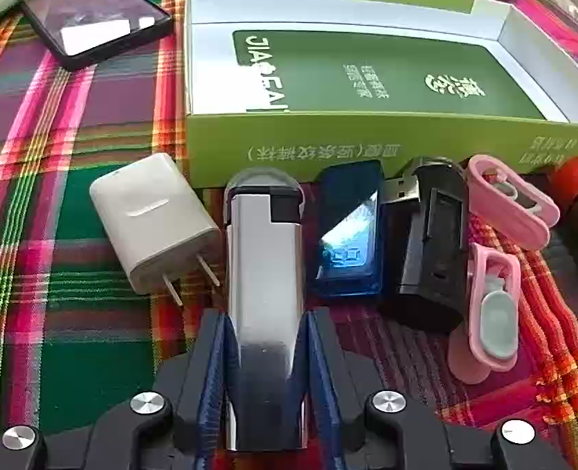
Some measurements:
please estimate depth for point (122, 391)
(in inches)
approximately 4.5 inches
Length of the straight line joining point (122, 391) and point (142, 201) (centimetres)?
approximately 6.1 centimetres
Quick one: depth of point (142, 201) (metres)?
approximately 0.133 metres
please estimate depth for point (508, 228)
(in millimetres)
approximately 162 millimetres
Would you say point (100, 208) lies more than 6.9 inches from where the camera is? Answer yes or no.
no
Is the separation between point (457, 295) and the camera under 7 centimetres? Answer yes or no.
no
